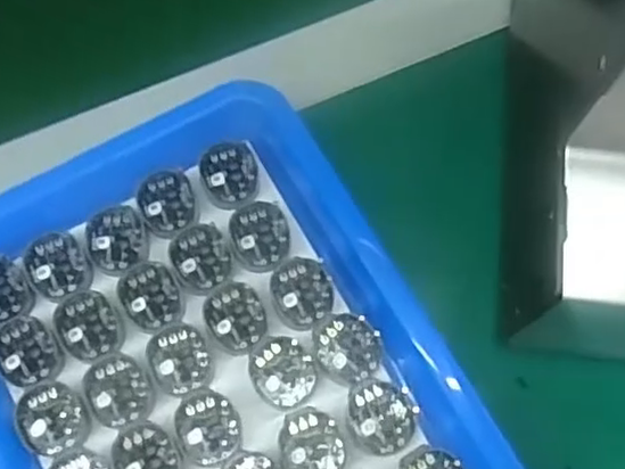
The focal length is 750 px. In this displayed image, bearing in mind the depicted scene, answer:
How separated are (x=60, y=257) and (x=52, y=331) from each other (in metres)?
0.031

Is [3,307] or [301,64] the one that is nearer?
[3,307]

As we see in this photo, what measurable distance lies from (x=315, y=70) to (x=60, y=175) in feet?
0.415

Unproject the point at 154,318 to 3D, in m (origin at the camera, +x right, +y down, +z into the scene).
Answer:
(-0.064, 0.034, 0.301)

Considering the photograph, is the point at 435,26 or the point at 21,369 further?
the point at 435,26

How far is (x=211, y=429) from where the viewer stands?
0.937ft

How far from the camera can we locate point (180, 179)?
320 millimetres

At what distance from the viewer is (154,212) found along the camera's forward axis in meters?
0.316

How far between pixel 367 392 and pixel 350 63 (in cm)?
15.7

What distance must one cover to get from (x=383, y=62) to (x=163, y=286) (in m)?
0.150

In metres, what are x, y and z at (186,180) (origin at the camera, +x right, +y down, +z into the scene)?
(-0.054, -0.023, 0.320)

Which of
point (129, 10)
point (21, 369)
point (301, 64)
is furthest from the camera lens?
point (129, 10)

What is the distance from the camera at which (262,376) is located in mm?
293

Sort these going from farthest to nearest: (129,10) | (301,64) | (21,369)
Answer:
1. (129,10)
2. (301,64)
3. (21,369)

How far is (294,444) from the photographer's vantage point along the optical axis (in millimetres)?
284

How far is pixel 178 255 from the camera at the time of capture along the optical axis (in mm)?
309

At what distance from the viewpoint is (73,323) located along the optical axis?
299 millimetres

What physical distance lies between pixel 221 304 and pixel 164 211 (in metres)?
0.049

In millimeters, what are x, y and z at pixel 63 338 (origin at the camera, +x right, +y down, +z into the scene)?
(-100, 42, 296)

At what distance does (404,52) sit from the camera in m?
0.358

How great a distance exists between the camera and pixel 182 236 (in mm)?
312

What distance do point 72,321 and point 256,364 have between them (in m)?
0.077

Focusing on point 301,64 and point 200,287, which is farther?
point 301,64
